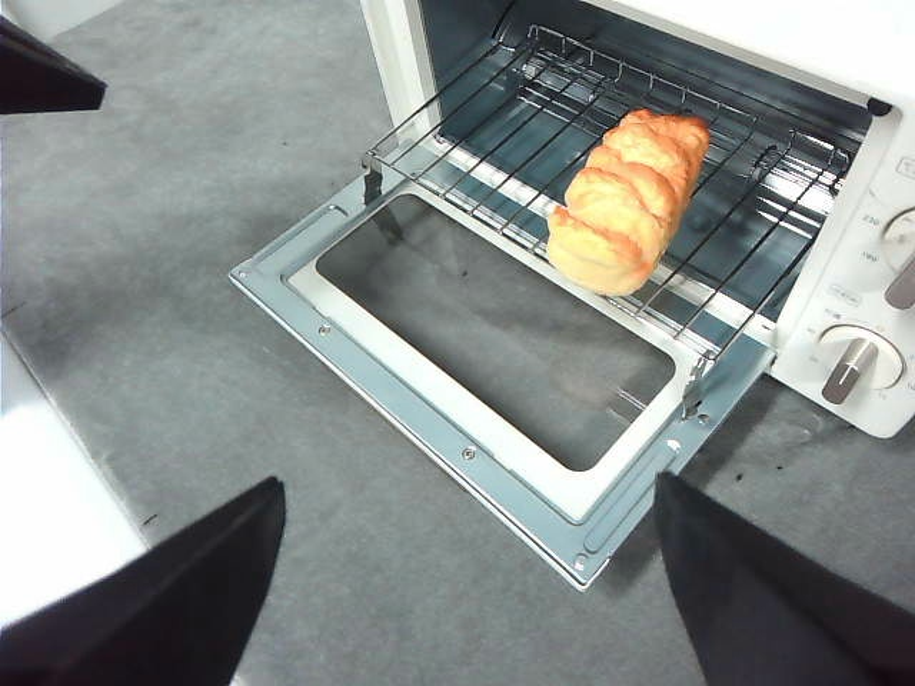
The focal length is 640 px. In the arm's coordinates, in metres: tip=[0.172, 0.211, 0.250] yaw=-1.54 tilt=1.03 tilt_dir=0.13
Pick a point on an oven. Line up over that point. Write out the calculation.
Oven: pixel (548, 392)
Going straight down, the gripper lands: below the picture
Gap right in the picture ≈ 0.014 m
Gap up in the picture ≈ 0.163 m
Picture right, in the arm's axes = (cos(yaw), sin(yaw)) = (cos(-1.54), sin(-1.54)) = (0.031, -1.000)
Picture up, in the arm's axes = (-sin(yaw), cos(yaw)) = (1.000, 0.031)
Move = gap right · picture right + gap up · picture up = 0.014 · (0.031, -1.000) + 0.163 · (1.000, 0.031) = (0.163, -0.009) m
Goal = tip + move = (0.172, 0.211) + (0.163, -0.009) = (0.335, 0.202) m
Distance to move = √(0.163² + (-0.009)²) = 0.163 m
Already lined up (within 0.02 m)? 0.163 ≥ 0.02, so no
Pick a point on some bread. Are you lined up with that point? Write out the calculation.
Bread: pixel (618, 222)
Going straight down, the gripper lands: below the picture
Gap right in the picture ≈ 0.054 m
Gap up in the picture ≈ 0.177 m
Picture right, in the arm's axes = (cos(yaw), sin(yaw)) = (cos(-1.54), sin(-1.54)) = (0.031, -1.000)
Picture up, in the arm's axes = (-sin(yaw), cos(yaw)) = (1.000, 0.031)
Move = gap right · picture right + gap up · picture up = 0.054 · (0.031, -1.000) + 0.177 · (1.000, 0.031) = (0.179, -0.049) m
Goal = tip + move = (0.172, 0.211) + (0.179, -0.049) = (0.351, 0.162) m
Distance to move = √(0.179² + (-0.049)²) = 0.186 m
Lined up (within 0.02 m)? 0.186 ≥ 0.02, so no
